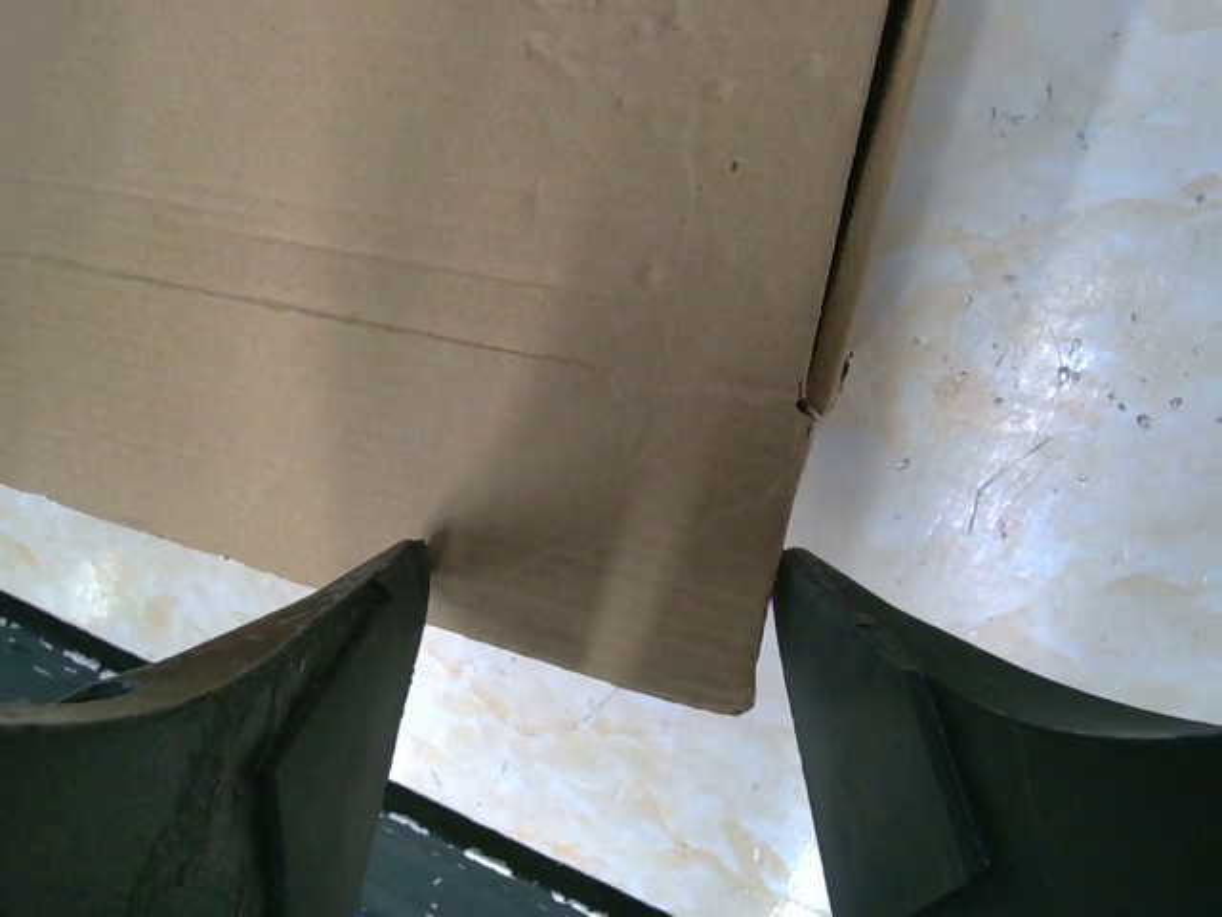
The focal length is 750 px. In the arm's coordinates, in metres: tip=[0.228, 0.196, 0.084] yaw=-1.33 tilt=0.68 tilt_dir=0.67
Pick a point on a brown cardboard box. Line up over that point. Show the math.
Brown cardboard box: at (367, 276)
Going straight down, the gripper lands at: (592, 566)
Offset right in the image ≈ -0.048 m
Offset up in the image ≈ 0.055 m
Image right, in the arm's axes = (cos(yaw), sin(yaw)) = (cos(-1.33), sin(-1.33)) = (0.238, -0.971)
Image up, in the arm's axes = (-sin(yaw), cos(yaw)) = (0.971, 0.238)
Move = offset right × image right + offset up × image up = -0.048 × (0.238, -0.971) + 0.055 × (0.971, 0.238) = (0.042, 0.060) m
Goal = tip + move = (0.228, 0.196) + (0.042, 0.060) = (0.270, 0.256) m
Distance to move = √(0.042² + 0.060²) = 0.073 m
Lined up before moving (within 0.02 m)? 0.073 ≥ 0.02, so no
